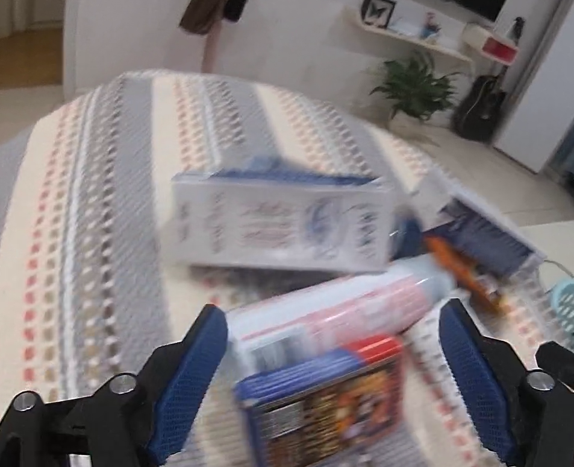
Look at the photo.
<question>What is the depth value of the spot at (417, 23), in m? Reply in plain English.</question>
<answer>Looking through the camera, the spot at (417, 23) is about 1.734 m away.</answer>
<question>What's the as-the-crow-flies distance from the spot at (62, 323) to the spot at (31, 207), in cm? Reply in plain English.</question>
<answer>The spot at (62, 323) and the spot at (31, 207) are 10.0 cm apart.</answer>
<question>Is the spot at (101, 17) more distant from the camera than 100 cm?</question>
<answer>Yes</answer>
